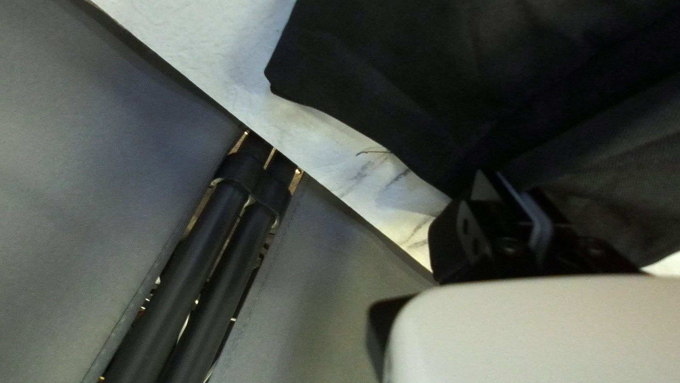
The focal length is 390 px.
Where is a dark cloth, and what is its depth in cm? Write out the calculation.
Pixel: (464, 79)
Edge pixels: (288, 98), (627, 98)
Apparent span = 627 - 288 = 339 px
Real span ≈ 13.2 cm
Depth = focal length × real span / apparent span = 390 × 13.2 / 339 = 15.2 cm
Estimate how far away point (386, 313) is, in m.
0.10
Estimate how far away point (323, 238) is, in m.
0.26
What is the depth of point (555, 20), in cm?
13.9
